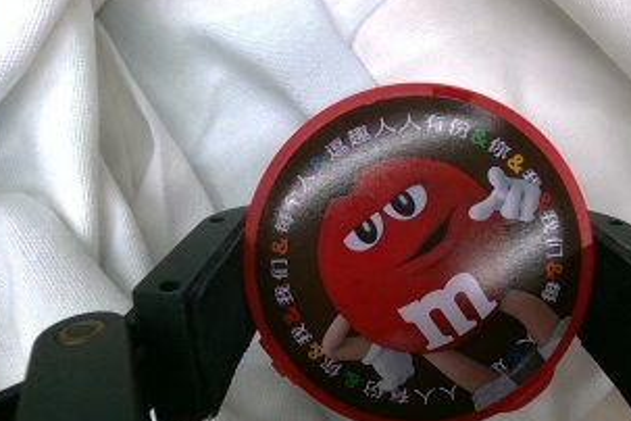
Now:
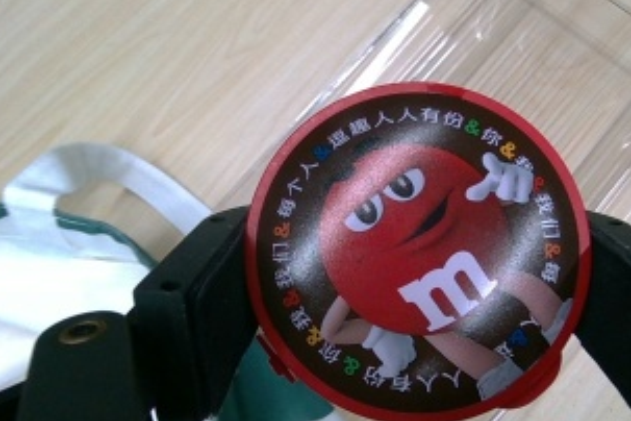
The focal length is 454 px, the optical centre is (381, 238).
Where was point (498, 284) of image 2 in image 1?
moved
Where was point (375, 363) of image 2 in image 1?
moved
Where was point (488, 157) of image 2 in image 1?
moved
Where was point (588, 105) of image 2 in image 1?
out of view
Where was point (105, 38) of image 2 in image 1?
out of view
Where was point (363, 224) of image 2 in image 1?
moved
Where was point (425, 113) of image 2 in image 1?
moved
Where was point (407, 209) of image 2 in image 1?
moved
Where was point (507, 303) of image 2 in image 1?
moved
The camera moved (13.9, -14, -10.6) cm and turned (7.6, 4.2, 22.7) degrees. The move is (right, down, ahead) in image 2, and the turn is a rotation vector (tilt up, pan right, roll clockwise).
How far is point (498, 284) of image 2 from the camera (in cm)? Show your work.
Match in image 1: it moved, so can't triangulate
Estimated depth ≈ 8.7 cm
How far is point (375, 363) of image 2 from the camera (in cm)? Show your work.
Match in image 1: it moved, so can't triangulate
Estimated depth ≈ 8.6 cm
